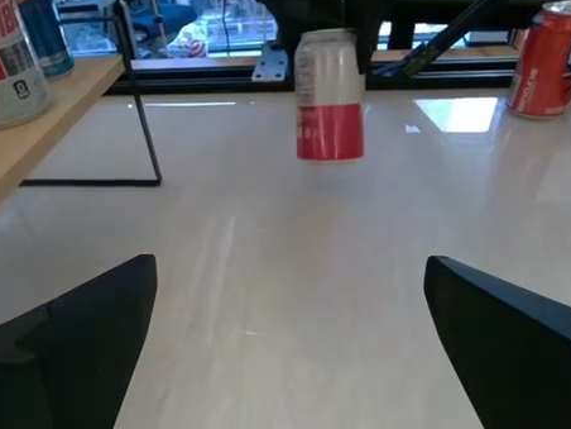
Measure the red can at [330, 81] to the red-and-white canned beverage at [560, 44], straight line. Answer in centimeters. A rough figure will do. Somewhere around 30 centimeters.
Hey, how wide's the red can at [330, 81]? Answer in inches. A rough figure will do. Roughly 2 inches.
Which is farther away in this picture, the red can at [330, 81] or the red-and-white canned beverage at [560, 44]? I think the red-and-white canned beverage.
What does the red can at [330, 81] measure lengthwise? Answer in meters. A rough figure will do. It's 0.11 meters long.
